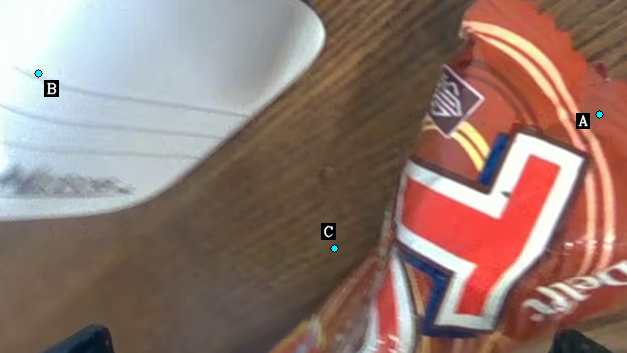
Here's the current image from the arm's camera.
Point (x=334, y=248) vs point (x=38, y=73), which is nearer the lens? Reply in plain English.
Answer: Comparing point (x=334, y=248) and point (x=38, y=73), the smaller distance from the camera belongs to point (x=38, y=73).
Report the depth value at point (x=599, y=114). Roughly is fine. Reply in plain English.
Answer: The distance between the lens and point (x=599, y=114) is 8 cm.
